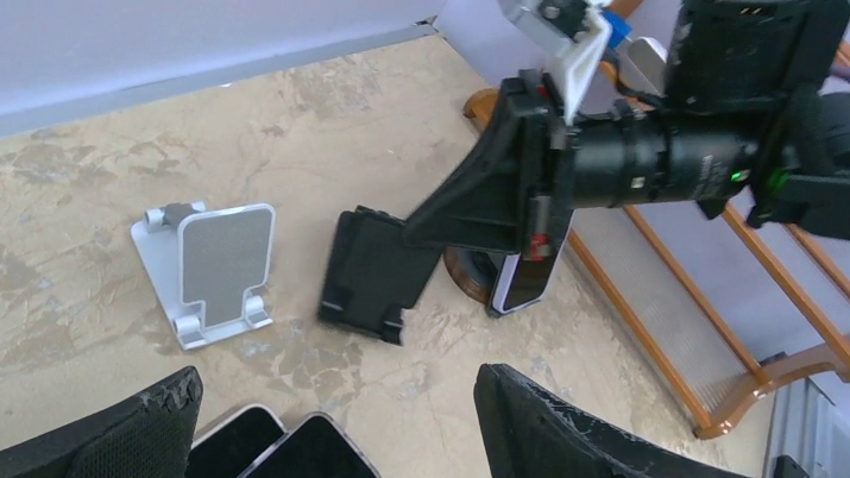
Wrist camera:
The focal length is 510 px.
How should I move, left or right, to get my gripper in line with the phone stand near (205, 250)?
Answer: left
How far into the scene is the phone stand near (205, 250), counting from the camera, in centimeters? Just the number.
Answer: 31.7
